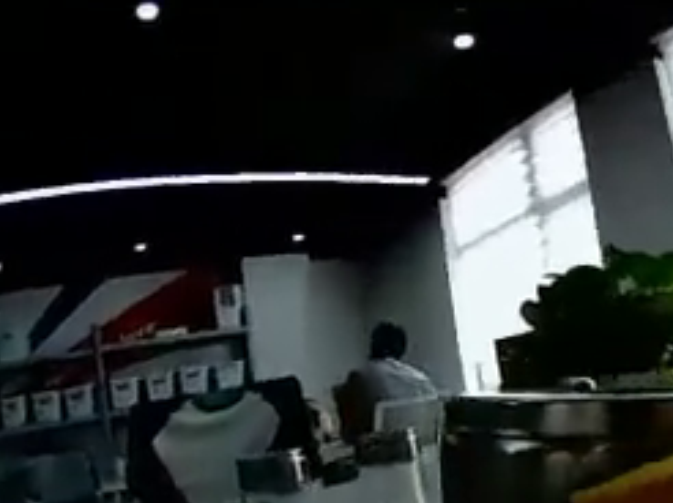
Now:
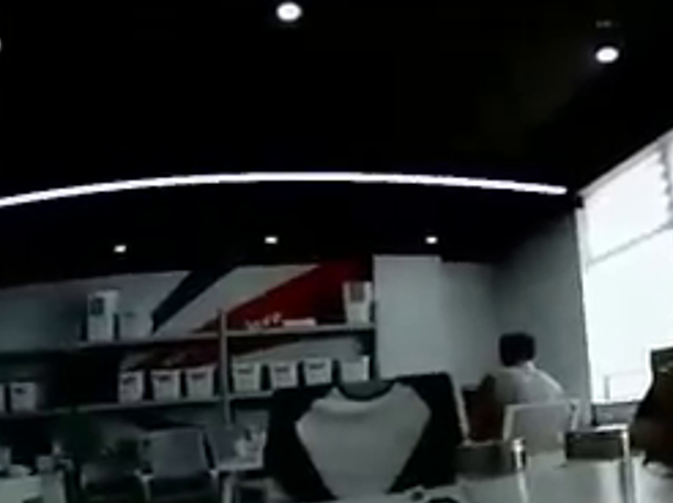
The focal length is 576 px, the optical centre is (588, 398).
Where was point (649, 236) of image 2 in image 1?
[513, 222]
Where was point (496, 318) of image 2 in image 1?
[366, 313]
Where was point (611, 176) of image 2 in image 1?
[474, 163]
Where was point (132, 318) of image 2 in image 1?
[10, 340]
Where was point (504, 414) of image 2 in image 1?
[374, 411]
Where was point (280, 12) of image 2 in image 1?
[139, 12]
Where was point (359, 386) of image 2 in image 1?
[217, 396]
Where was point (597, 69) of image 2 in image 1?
[453, 57]
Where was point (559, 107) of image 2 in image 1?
[417, 98]
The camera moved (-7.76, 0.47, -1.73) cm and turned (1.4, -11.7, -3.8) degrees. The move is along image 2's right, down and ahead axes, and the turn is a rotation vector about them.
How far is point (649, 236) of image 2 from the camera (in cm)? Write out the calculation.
Match in image 1: (513, 222)
Lens distortion: too large to triangulate
Depth ≈ 384.9 cm
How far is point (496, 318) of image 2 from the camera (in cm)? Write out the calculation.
Match in image 1: (366, 313)
Lens distortion: too large to triangulate
Depth ≈ 558.2 cm
